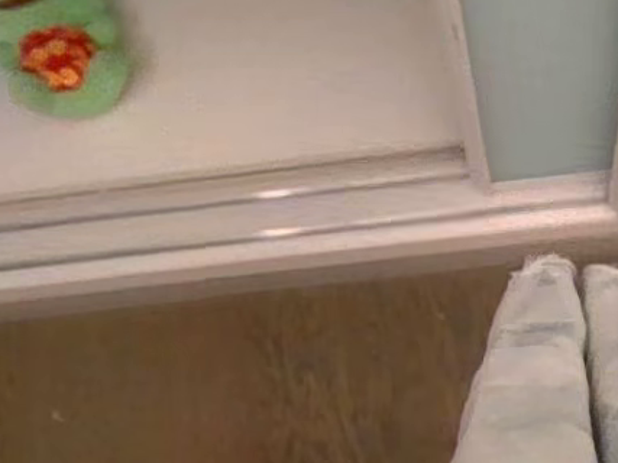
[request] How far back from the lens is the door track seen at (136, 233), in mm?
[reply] 1015
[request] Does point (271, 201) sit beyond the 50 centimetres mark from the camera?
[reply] yes
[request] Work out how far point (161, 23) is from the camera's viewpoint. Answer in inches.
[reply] 42.5
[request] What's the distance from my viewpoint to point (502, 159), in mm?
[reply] 879
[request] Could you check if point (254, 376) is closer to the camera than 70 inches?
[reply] yes
